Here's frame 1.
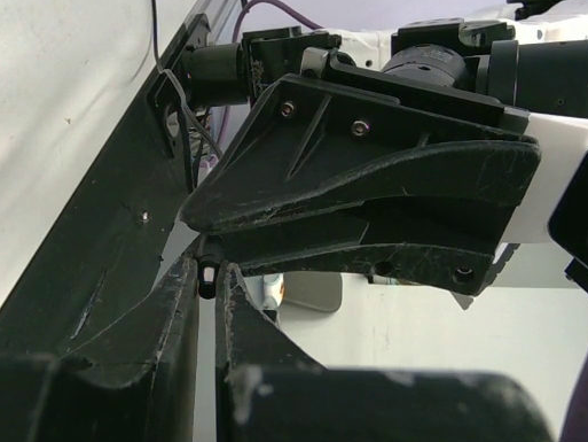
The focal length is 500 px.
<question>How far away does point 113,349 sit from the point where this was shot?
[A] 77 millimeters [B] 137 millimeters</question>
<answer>[A] 77 millimeters</answer>
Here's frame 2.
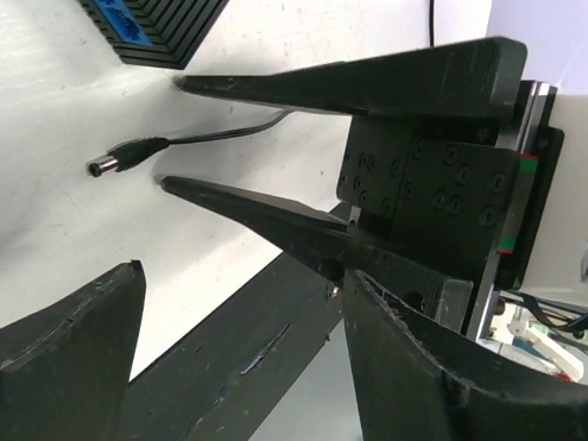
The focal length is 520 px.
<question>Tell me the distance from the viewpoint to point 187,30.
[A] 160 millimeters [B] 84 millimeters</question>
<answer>[A] 160 millimeters</answer>
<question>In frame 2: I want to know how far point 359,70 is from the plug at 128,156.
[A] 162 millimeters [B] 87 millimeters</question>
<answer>[B] 87 millimeters</answer>
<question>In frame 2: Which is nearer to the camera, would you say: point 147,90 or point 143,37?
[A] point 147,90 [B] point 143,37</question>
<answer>[B] point 143,37</answer>
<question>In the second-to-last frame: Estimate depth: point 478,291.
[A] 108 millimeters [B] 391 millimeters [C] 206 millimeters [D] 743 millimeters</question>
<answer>[C] 206 millimeters</answer>
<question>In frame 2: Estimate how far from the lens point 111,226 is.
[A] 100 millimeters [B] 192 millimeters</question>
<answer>[B] 192 millimeters</answer>
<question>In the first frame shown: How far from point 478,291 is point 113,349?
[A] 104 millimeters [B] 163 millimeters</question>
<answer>[B] 163 millimeters</answer>
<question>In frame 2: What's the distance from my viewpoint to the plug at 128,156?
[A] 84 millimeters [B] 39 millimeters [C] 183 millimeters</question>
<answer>[C] 183 millimeters</answer>
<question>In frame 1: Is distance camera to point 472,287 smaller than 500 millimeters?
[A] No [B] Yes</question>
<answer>[B] Yes</answer>
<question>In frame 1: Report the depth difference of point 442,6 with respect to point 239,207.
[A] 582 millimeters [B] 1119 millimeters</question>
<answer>[A] 582 millimeters</answer>
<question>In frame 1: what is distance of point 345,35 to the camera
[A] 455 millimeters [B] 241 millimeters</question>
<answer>[A] 455 millimeters</answer>
